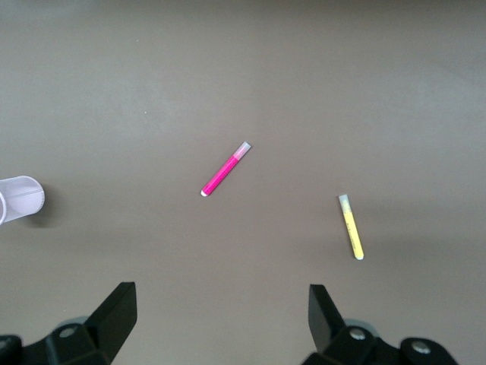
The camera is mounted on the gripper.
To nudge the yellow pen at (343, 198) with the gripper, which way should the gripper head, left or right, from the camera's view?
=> Right.
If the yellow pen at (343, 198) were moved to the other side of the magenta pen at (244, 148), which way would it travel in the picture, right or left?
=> Left.
